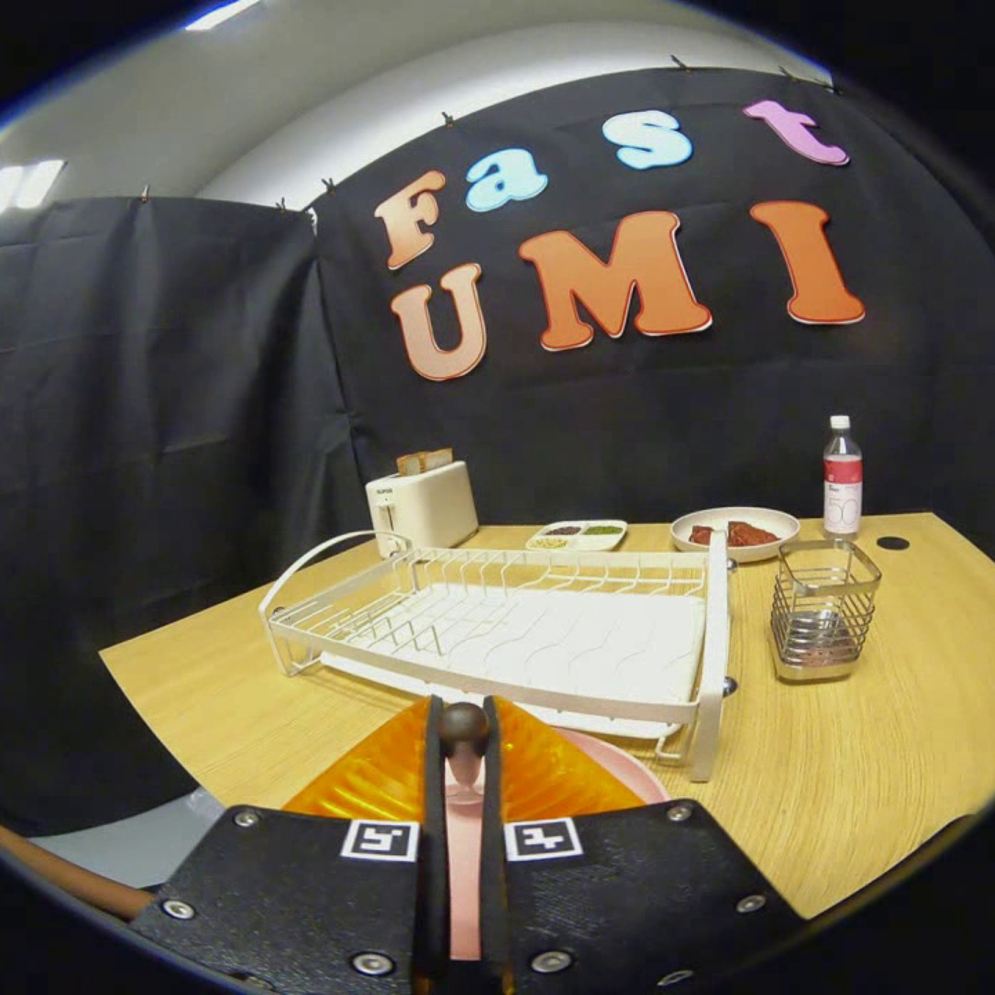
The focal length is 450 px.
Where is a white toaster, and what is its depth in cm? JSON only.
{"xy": [419, 506], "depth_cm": 70.6}
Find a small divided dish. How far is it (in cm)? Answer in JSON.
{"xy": [590, 534], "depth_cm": 68.1}
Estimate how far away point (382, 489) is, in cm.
71.5
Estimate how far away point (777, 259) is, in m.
0.496
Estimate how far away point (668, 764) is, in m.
0.212
